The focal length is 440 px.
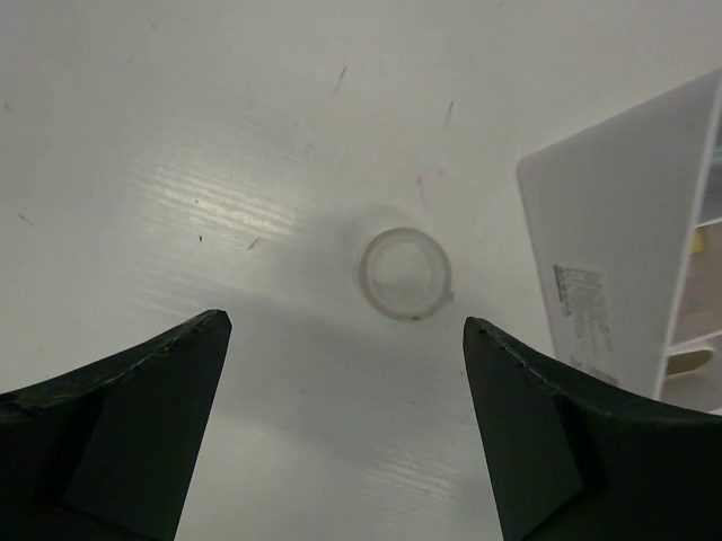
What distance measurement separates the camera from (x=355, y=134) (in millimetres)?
247

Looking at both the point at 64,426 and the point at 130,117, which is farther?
the point at 130,117

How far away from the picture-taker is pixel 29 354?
0.232 m

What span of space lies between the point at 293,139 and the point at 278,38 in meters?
0.054

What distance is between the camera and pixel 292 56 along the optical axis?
9.46 inches

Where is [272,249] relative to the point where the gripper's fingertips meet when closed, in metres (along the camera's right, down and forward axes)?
(-0.043, -0.030, 0.095)

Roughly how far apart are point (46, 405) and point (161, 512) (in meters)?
0.049

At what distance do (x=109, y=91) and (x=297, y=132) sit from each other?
9.9 cm

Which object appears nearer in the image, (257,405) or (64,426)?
(64,426)

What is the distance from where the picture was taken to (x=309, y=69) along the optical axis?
242 mm

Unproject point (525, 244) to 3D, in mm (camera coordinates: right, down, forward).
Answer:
(98, -18, 263)

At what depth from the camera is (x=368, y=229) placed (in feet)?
0.821

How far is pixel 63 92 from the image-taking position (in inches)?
8.93

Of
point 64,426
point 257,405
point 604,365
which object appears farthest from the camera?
point 257,405

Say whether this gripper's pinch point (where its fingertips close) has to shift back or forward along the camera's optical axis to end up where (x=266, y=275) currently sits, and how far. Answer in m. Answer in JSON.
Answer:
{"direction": "forward", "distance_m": 0.096}

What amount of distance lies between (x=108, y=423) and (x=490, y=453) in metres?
0.094

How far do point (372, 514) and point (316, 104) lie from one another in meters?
0.239

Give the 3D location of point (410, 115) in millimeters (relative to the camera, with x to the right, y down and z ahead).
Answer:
(28, -90, 250)

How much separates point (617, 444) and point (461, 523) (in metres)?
0.244

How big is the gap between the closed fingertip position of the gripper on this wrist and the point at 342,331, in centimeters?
10.4

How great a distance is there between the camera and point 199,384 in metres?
0.127

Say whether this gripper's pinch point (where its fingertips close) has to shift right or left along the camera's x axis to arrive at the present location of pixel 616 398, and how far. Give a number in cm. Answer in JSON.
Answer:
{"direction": "right", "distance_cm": 5.2}

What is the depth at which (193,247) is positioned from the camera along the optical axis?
239 mm

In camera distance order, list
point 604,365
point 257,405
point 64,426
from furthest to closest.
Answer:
1. point 257,405
2. point 604,365
3. point 64,426

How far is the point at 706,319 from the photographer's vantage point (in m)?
0.248

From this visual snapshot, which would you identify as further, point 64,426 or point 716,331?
point 716,331

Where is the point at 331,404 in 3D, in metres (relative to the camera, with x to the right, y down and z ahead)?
(-0.017, 0.074, 0.253)
